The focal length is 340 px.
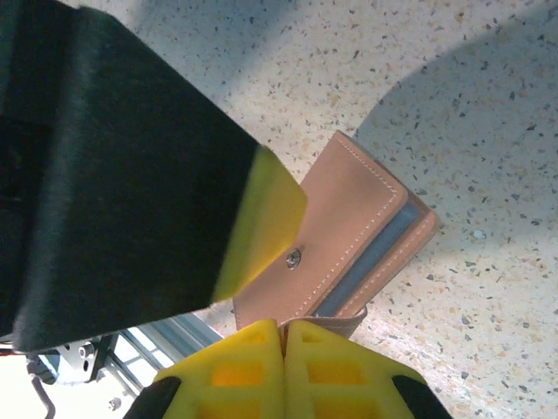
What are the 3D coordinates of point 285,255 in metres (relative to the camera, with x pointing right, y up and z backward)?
(0.002, -0.019, -0.152)

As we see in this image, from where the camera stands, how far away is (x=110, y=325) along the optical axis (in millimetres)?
63

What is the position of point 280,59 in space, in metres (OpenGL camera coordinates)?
(0.000, 0.088, -0.195)

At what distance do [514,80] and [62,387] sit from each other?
42.9 cm

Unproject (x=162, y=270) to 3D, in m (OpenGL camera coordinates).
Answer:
(-0.022, -0.011, -0.065)

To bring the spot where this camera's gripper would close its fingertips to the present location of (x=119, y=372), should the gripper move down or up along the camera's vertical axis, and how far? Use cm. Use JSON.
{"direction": "down", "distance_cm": 9.9}

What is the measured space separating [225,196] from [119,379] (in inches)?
11.38

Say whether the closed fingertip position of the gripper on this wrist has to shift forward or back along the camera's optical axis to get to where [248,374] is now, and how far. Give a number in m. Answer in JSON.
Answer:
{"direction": "back", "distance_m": 0.023}

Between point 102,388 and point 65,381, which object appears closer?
point 102,388

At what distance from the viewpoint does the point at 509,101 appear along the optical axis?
0.460 ft

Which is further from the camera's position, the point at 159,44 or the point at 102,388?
the point at 102,388

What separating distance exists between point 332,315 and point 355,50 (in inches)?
5.14

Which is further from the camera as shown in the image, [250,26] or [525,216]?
[250,26]

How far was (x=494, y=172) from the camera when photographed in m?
0.144

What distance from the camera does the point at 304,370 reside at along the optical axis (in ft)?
0.213

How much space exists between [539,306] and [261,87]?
0.571 ft

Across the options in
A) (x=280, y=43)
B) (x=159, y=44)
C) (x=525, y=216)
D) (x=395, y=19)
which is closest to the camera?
(x=525, y=216)

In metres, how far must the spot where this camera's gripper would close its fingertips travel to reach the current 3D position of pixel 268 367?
0.028

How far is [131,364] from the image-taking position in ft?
0.909

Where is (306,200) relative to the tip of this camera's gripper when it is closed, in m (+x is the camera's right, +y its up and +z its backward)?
(0.006, 0.038, -0.001)

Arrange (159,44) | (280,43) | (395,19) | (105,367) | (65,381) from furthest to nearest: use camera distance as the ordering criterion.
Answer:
(65,381), (105,367), (159,44), (280,43), (395,19)

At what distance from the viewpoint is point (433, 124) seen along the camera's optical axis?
0.155 m

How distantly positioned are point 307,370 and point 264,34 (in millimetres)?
191

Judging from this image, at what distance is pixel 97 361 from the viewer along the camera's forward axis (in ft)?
0.949

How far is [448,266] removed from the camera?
6.07 inches

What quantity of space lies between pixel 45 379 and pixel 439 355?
1.250 feet

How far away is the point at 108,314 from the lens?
0.205ft
